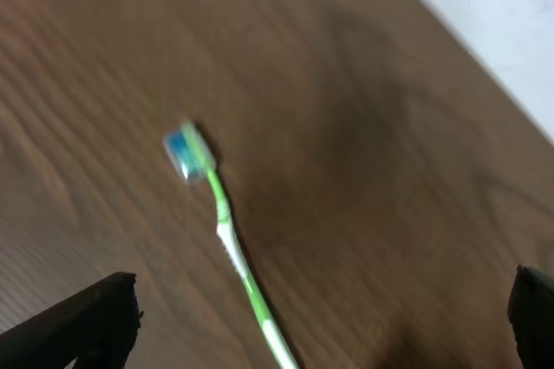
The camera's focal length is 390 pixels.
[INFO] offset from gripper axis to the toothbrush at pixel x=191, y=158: Left by 84 mm, down by 46 mm.
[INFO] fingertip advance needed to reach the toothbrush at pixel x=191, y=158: 162 mm.
